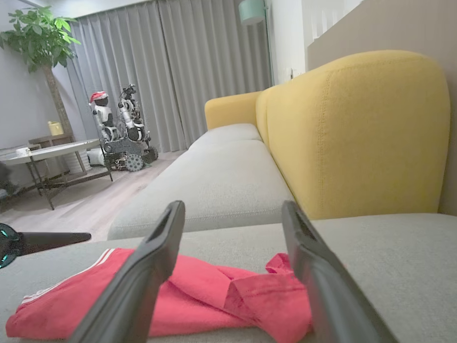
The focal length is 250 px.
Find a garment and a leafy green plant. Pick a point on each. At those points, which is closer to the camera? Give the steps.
Garment: pixel (215, 297), depth ~ 28.3 cm
Leafy green plant: pixel (40, 39), depth ~ 265.0 cm
Compare the depths: 28.3 < 265.0
Closer to the camera: garment
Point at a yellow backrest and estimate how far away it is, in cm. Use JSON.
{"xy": [352, 121], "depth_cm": 51.8}
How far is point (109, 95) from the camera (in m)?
3.638
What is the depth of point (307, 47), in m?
1.625
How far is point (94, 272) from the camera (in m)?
0.353
